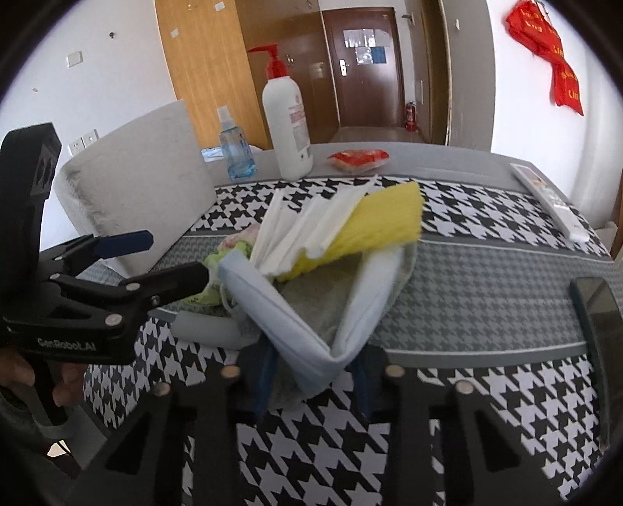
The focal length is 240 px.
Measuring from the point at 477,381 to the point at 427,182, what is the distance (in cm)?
24.3

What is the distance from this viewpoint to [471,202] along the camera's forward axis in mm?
226

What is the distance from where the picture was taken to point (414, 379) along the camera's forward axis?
7.0 centimetres

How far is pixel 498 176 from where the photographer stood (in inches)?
10.50

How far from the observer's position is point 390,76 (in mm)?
2486

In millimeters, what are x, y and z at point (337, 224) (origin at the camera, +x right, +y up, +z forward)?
(16, 25, 144)

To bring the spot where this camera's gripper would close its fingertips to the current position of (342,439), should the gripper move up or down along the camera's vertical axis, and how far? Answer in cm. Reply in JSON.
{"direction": "down", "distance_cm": 5.5}

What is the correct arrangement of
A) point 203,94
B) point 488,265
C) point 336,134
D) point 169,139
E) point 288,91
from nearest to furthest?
point 488,265
point 169,139
point 288,91
point 203,94
point 336,134

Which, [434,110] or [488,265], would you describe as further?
[434,110]

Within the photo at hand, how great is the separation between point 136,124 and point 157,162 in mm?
54

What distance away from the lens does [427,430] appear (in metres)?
0.047

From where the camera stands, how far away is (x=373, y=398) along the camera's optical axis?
0.067 metres

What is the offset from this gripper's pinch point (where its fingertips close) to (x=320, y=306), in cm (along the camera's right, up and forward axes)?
(0.4, 1.1, 1.5)

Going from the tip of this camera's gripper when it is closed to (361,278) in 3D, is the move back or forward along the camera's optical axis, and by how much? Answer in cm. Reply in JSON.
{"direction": "back", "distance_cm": 1.8}

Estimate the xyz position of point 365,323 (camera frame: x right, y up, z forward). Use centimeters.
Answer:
(2.2, -2.4, 9.4)

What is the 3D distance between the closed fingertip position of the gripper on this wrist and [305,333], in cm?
4.0

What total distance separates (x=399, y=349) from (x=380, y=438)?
56mm

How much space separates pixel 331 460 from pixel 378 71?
12.638ft

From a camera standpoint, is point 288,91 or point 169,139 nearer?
point 169,139

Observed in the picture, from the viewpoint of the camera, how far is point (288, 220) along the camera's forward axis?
20.5 cm

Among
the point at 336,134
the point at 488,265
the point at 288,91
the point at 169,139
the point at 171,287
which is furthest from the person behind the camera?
the point at 336,134

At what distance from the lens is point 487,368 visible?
10.7 cm

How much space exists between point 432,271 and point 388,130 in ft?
11.601

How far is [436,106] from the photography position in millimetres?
1850

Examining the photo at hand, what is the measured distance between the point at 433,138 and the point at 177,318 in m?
2.847

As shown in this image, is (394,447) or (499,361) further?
(499,361)

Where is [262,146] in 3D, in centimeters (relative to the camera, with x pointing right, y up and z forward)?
(-30.3, 72.7, 132.1)
